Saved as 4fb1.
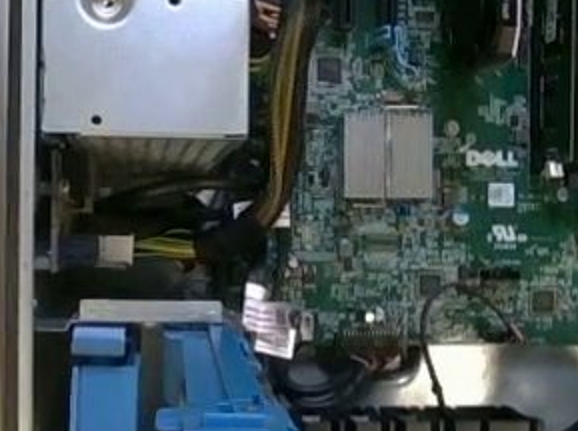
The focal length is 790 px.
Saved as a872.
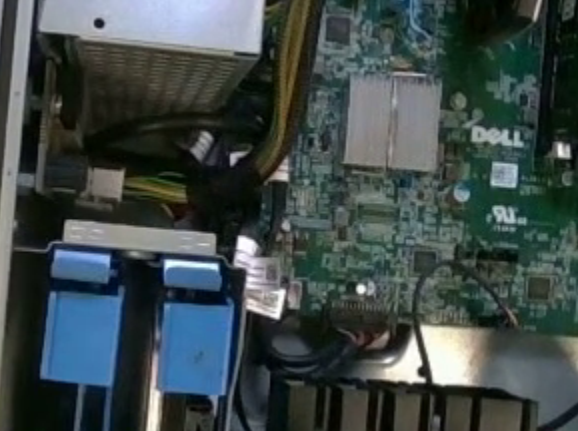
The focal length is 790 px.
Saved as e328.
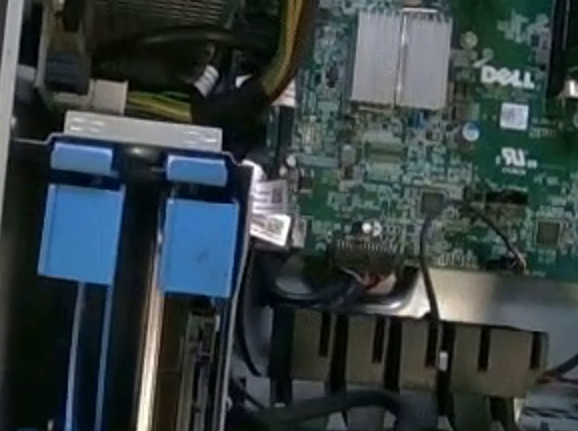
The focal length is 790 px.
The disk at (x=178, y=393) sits 8.9 in from the camera.
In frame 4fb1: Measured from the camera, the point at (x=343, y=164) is 15.4 in away.
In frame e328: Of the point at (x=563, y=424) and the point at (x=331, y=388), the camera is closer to the point at (x=331, y=388).
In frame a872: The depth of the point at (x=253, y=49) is 8.9 in.
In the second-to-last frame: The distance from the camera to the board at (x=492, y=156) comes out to 15.8 in.
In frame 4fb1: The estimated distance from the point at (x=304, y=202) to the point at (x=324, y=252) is 1.1 in.
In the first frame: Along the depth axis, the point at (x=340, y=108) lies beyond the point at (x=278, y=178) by 3.2 in.
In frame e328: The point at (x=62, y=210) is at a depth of 8.4 in.
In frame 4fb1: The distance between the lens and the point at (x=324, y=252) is 15.6 in.
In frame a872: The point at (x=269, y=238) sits 12.6 in from the camera.
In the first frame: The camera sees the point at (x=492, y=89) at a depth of 16.3 in.
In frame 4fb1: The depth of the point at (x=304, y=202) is 15.6 in.
